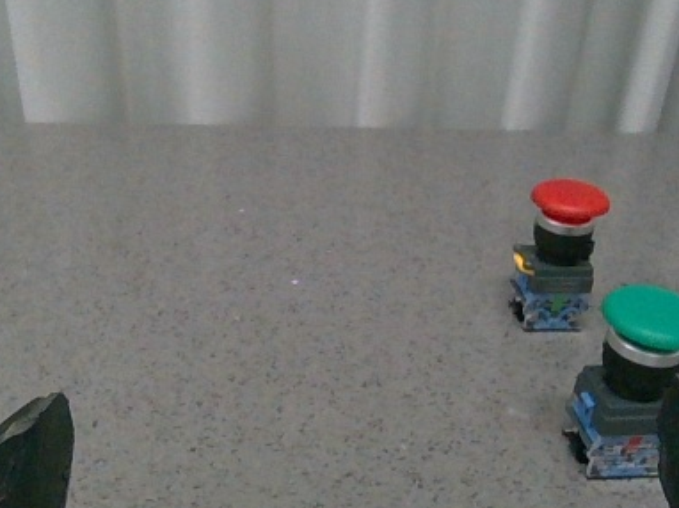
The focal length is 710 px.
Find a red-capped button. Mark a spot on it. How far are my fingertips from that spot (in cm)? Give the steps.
Where the fingertips would meet: at (349, 410), depth: about 10.2 cm
Red-capped button: at (569, 201), depth: about 35.8 cm
Forward = object depth - fingertip depth = 35.8 - 10.2 = 25.6 cm
Right of the fingertips: about 13.4 cm
Down from the fingertips: about -5.1 cm
Total distance = sqrt(forward^2 + right^2 + down^2) = sqrt(25.6^2 + 13.4^2 + (-5.1)^2) = 29.3 cm
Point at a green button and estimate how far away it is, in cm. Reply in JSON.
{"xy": [653, 317], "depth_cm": 27.2}
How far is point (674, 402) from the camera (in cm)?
9.6
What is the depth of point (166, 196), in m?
0.544
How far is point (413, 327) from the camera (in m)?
0.395
